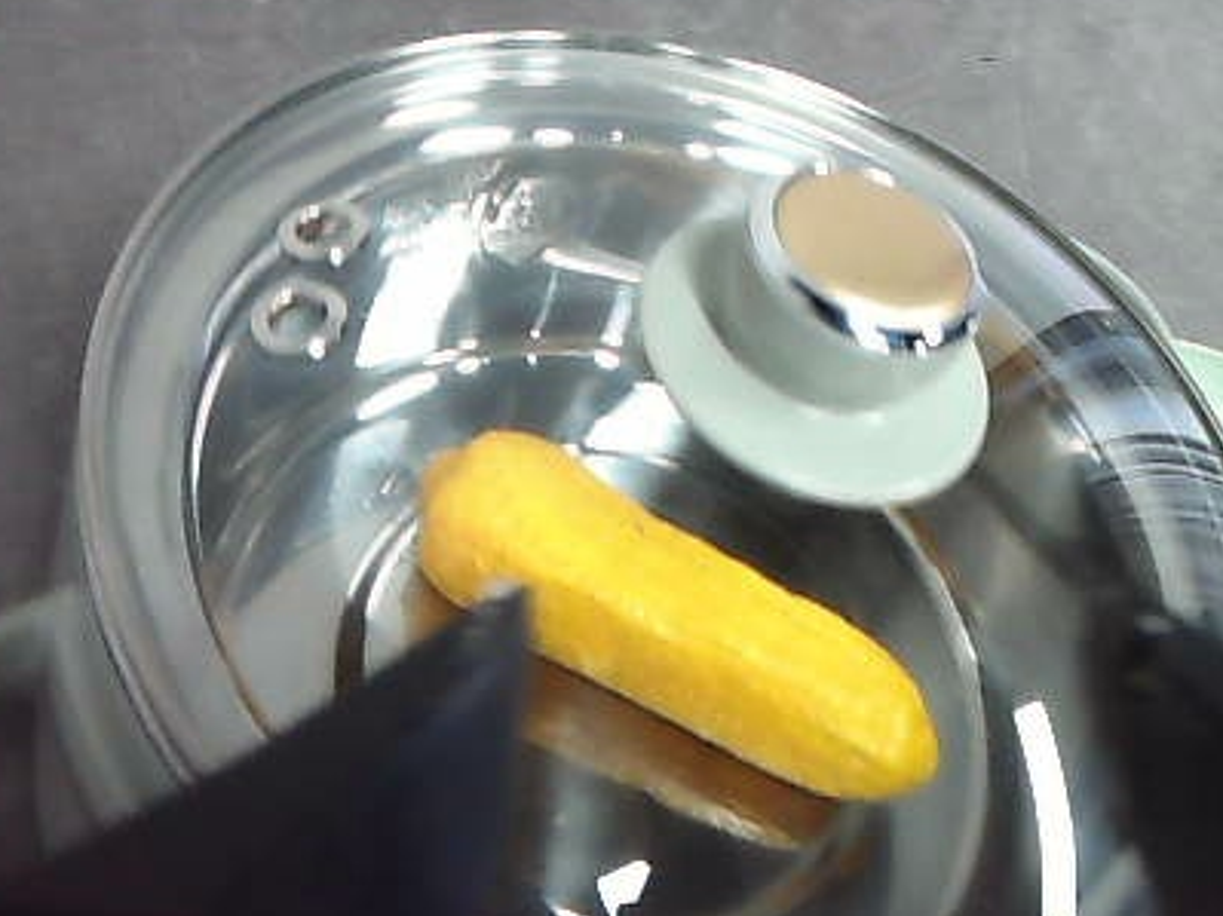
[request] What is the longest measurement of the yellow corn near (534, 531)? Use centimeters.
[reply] 13.5
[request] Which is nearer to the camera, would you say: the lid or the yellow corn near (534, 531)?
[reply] lid
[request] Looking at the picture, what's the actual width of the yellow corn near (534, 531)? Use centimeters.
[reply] 3.8
